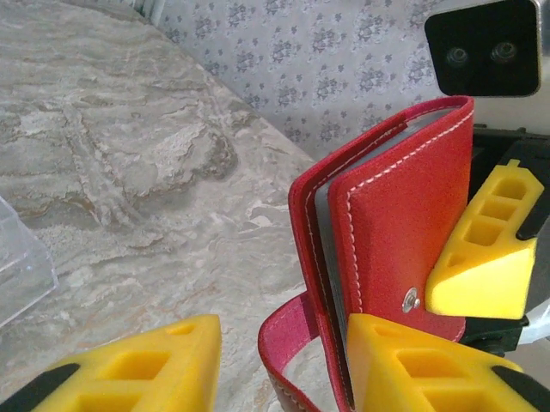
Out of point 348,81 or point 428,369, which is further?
point 348,81

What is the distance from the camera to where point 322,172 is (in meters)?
0.085

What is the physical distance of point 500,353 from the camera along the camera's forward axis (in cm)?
35.3

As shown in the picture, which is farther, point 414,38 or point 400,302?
point 414,38

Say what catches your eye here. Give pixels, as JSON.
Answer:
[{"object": "clear plastic rectangle", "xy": [17, 257]}]

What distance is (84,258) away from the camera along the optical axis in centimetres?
31.7

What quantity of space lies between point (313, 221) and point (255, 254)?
1.154 feet

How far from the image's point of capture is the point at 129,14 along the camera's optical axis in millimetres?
647

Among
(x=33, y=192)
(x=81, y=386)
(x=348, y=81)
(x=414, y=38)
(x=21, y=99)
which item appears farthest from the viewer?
(x=348, y=81)

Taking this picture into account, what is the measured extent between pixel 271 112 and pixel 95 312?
54.0cm

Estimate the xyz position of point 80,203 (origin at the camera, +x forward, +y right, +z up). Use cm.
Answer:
(35.0, -20.8, 0.3)

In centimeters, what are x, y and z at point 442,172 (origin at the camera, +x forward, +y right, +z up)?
(10.3, 5.0, 1.0)

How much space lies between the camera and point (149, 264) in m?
0.347

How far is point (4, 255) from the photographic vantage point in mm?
284

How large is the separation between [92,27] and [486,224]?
0.657 metres

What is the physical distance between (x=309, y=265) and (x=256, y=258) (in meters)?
0.341

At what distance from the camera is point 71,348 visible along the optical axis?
0.879 ft

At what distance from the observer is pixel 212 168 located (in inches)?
19.34
